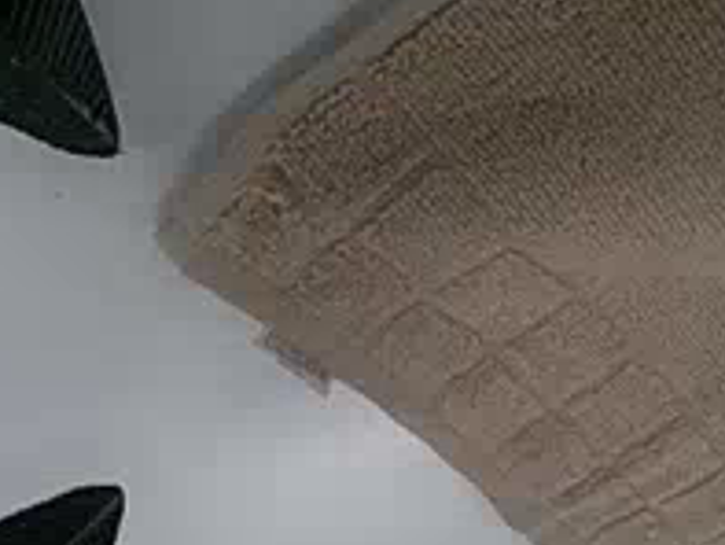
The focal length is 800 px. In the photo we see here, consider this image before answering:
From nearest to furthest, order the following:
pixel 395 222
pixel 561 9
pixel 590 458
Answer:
pixel 561 9 < pixel 395 222 < pixel 590 458

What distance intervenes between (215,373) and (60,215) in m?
0.07

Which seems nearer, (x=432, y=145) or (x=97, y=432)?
(x=432, y=145)

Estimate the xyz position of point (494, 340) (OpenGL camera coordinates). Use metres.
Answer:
(0.042, -0.021, -0.247)

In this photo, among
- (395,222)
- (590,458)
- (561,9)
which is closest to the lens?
(561,9)

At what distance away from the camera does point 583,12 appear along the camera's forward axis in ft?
0.66

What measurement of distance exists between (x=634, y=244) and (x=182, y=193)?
0.429ft

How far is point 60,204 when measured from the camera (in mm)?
237

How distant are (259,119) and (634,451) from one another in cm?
16.8

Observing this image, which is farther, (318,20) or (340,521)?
(340,521)

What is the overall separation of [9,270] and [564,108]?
16.7 centimetres

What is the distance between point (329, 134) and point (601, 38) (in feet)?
0.25

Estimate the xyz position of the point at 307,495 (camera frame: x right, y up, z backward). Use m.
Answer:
(-0.019, -0.078, -0.276)

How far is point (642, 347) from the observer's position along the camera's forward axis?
0.823 ft

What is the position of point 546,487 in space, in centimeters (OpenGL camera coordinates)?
(6.6, -7.6, -27.6)

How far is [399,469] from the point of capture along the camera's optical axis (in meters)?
0.27

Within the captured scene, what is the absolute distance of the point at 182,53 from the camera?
222 mm

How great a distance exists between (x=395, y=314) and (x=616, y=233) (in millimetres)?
69

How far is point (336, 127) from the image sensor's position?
0.22m

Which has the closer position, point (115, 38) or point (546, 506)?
point (115, 38)

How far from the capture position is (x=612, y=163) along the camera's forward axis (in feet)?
0.71

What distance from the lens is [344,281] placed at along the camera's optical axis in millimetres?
240

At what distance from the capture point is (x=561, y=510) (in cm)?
28.1
